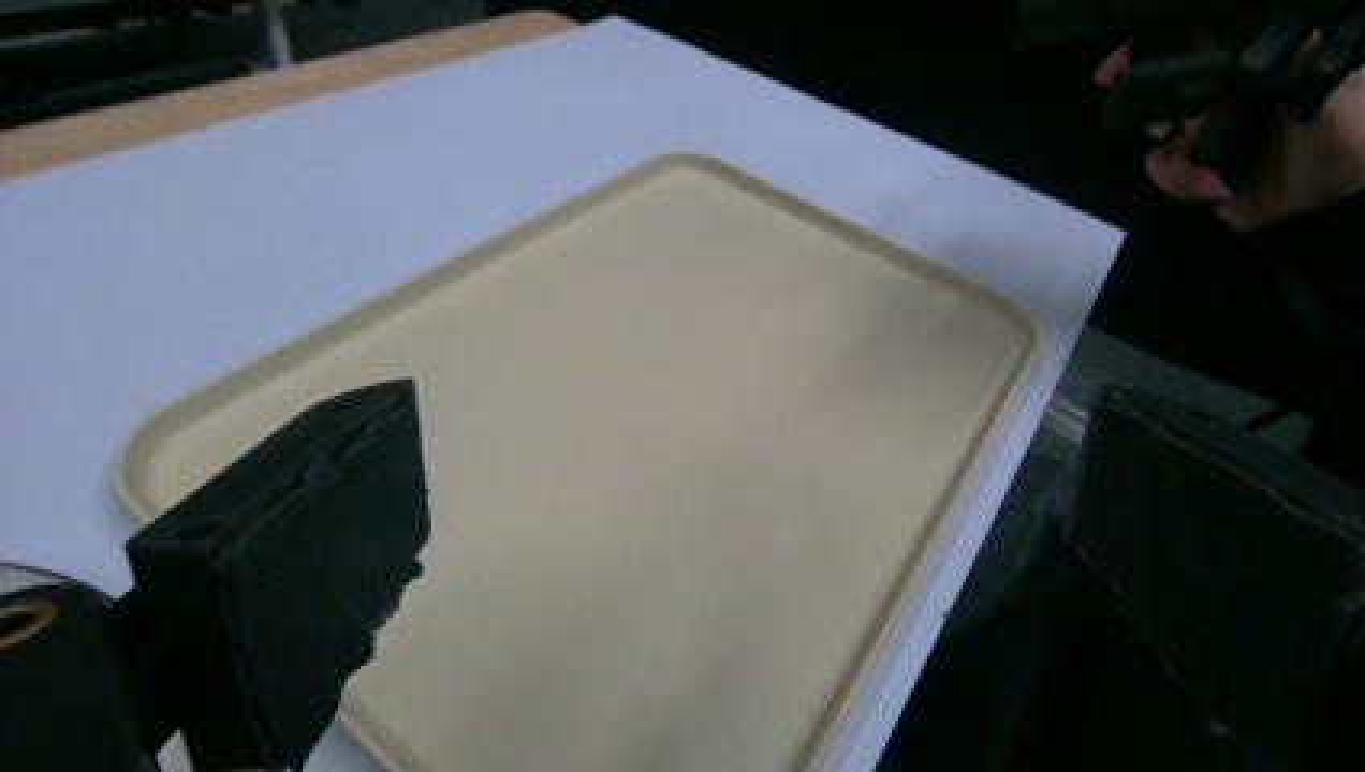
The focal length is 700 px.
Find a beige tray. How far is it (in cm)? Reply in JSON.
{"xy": [713, 377], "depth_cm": 34.1}
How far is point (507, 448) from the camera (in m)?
0.291
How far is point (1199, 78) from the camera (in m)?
0.265
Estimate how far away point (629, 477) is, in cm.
29.0
